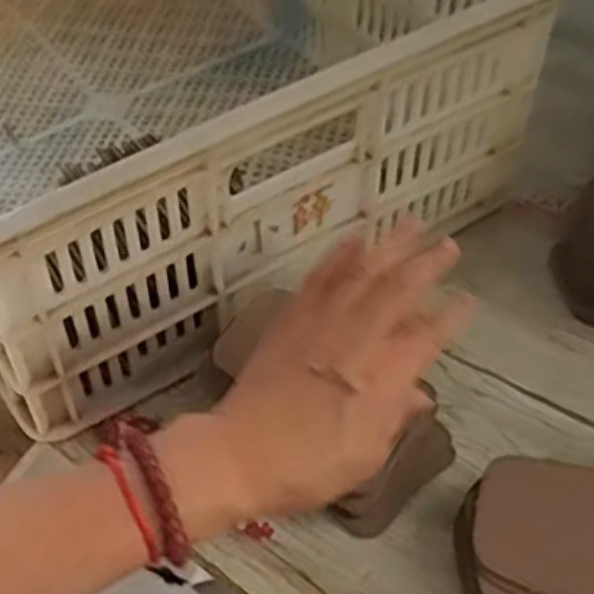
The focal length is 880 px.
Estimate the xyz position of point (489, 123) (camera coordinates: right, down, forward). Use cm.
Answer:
(13.2, -12.1, 64.0)

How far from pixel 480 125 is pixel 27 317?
1.130 feet

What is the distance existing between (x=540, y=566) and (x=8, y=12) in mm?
785

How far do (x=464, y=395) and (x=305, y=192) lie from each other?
0.540ft

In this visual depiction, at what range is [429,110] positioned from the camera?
1.943 ft

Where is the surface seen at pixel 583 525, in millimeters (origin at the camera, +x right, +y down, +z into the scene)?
(142, 115, 465)

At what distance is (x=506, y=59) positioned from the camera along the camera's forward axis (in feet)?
1.98

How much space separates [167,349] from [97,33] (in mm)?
461

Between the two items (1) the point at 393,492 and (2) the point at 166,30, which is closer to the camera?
(1) the point at 393,492

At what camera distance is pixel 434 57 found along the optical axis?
21.91 inches

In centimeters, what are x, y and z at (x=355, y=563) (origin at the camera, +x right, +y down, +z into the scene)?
(3.2, 15.0, 50.2)

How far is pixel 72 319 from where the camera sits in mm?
494

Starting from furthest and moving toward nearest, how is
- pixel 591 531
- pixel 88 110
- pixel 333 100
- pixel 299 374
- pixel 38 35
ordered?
pixel 38 35 > pixel 88 110 > pixel 333 100 > pixel 591 531 > pixel 299 374

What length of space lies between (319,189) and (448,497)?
205 mm

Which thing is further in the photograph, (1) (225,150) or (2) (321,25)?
(2) (321,25)

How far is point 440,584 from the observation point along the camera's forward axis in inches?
19.47

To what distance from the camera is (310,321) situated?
423 mm

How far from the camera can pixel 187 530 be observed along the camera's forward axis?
36.7cm

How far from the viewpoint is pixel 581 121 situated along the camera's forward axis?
80.9 cm

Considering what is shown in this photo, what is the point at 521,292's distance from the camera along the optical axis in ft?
2.12

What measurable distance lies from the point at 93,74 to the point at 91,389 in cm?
40.8

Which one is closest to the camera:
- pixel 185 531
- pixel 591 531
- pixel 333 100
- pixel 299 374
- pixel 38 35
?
pixel 185 531

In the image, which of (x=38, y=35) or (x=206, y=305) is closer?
(x=206, y=305)
